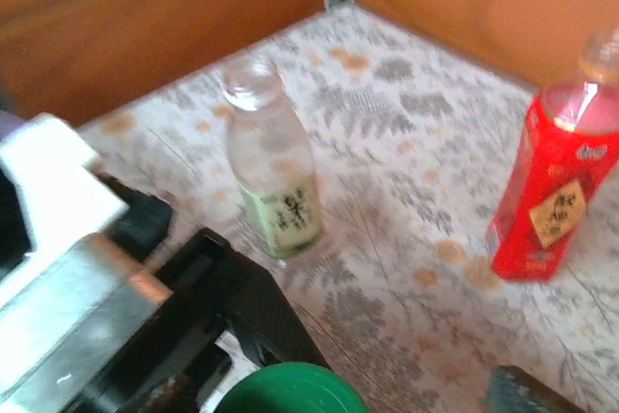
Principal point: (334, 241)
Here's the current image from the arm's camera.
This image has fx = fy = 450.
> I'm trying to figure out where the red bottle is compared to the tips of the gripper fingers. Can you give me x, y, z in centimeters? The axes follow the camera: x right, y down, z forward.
(15.0, -10.3, 17.9)
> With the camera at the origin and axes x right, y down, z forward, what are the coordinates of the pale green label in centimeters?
(-4.0, -2.0, 36.3)
